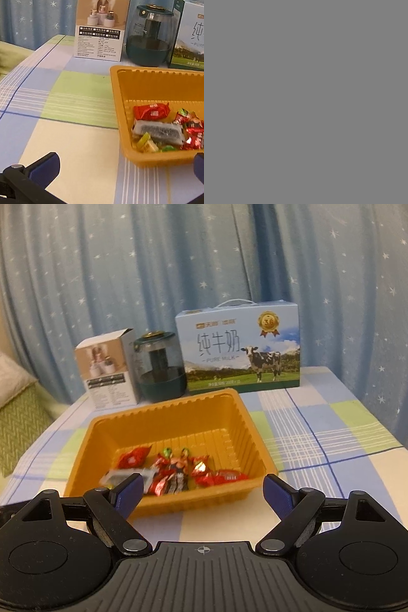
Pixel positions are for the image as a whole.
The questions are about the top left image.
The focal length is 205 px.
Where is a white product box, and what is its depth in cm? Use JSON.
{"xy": [101, 24], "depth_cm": 50.1}
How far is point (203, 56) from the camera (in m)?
0.55
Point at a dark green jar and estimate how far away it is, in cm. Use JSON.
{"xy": [151, 35], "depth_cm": 51.0}
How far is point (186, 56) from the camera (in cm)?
55.0
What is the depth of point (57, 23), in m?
0.92
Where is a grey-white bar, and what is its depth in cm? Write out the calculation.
Position in the image: (158, 132)
Edge pixels: (133, 128), (184, 136)
Apparent span = √((184 − 133)² + (136 − 128)²) = 52 px
Real span ≈ 8.7 cm
Distance from the camera = focal length × real span / apparent span = 205 × 8.7 / 52 = 34.3 cm
